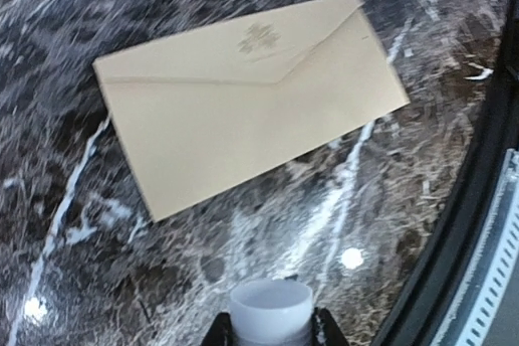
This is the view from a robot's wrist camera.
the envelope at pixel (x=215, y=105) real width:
10.8 centimetres.
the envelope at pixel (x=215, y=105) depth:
21.8 centimetres.
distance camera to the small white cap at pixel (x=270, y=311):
7.8 centimetres.
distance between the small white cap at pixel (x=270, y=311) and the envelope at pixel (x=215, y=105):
15.8 centimetres.
